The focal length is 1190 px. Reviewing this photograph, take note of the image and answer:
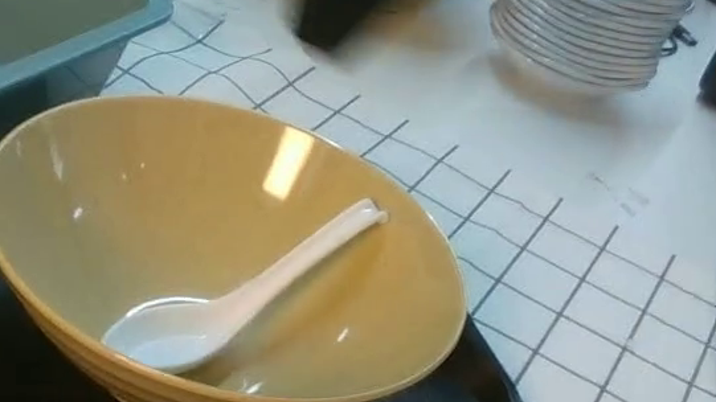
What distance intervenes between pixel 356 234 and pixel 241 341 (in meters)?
0.072

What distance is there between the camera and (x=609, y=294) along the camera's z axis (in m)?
0.683

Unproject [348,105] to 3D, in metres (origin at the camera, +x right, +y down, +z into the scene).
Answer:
(-0.006, -0.063, 0.792)

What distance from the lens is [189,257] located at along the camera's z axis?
57.6cm

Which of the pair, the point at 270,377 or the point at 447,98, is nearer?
the point at 270,377

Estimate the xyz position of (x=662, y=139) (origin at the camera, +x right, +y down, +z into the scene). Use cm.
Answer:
(20.7, -4.2, 85.1)

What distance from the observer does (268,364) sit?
0.536m

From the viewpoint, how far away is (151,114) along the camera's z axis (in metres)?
0.570

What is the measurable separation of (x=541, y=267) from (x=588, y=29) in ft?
0.660

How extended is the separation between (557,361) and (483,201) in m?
0.139

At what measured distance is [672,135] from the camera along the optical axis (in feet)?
2.817

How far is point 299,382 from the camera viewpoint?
51.8 centimetres

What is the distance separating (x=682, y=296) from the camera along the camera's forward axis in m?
0.696

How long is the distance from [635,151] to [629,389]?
0.252 metres

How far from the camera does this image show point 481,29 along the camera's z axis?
0.935 meters

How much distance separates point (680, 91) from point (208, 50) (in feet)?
1.167

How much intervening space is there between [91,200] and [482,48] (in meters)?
0.430

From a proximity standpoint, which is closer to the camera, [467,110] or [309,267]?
[309,267]

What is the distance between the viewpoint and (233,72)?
0.793 m

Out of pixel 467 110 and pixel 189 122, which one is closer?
pixel 189 122

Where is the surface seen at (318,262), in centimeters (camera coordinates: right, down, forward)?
(-1.8, 2.8, 55.1)
